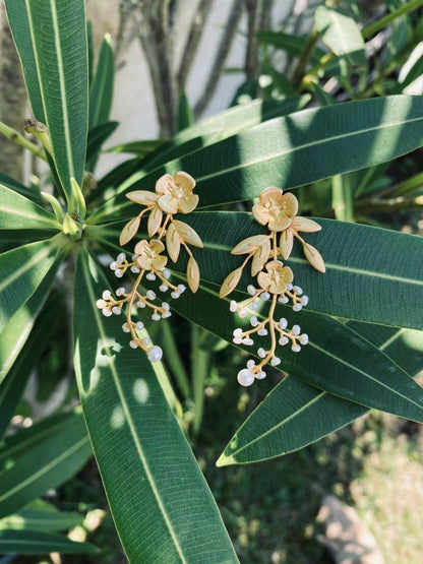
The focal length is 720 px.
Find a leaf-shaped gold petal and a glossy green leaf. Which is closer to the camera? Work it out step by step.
Leaf-shaped gold petal: at (173, 243), depth ≈ 21.4 cm
Glossy green leaf: at (102, 86), depth ≈ 31.6 cm
Compare the depths: 21.4 < 31.6
Closer: leaf-shaped gold petal
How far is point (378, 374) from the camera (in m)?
0.22
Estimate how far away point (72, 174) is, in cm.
23.5
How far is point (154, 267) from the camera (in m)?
0.21
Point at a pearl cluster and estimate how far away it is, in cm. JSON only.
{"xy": [138, 302], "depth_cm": 21.9}
